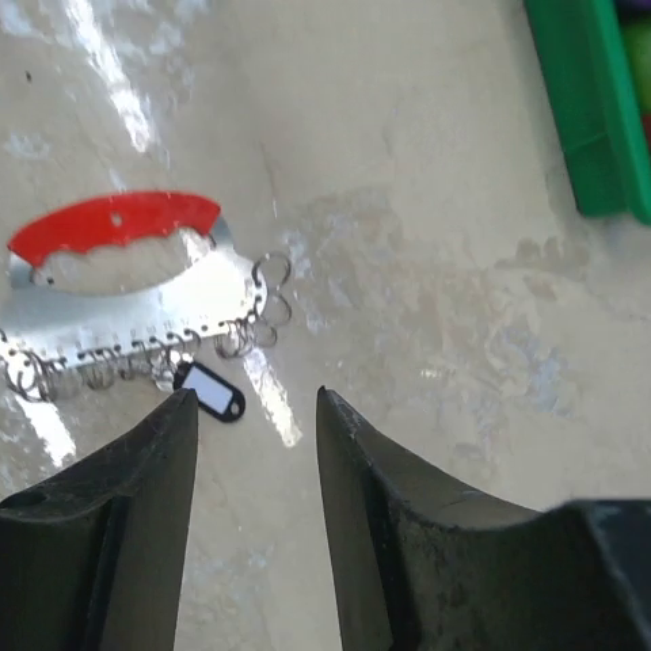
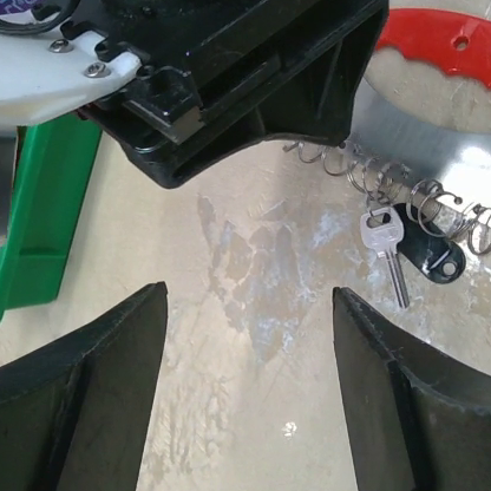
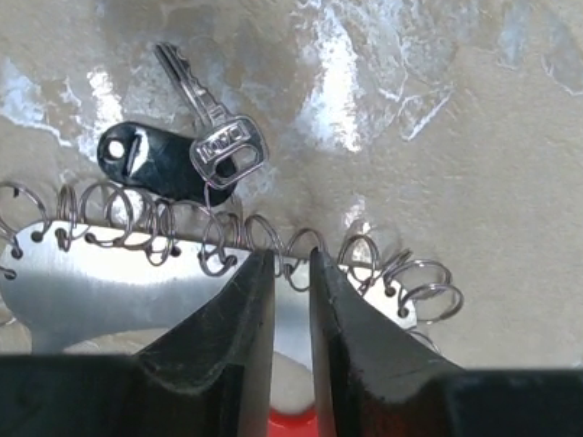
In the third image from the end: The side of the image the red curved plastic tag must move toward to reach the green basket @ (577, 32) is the right.
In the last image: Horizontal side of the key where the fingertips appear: right
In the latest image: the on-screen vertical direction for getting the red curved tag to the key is up
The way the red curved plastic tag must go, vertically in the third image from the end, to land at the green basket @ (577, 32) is up.
